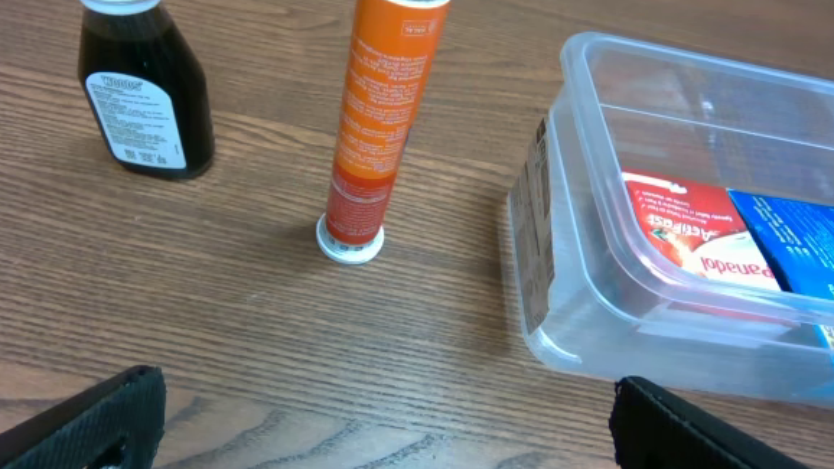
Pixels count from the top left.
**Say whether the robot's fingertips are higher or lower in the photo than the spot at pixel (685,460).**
higher

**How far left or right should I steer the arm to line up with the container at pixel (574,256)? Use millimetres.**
right 69

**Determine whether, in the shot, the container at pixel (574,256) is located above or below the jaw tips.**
above

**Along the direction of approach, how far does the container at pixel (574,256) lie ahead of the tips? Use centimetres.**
7.9

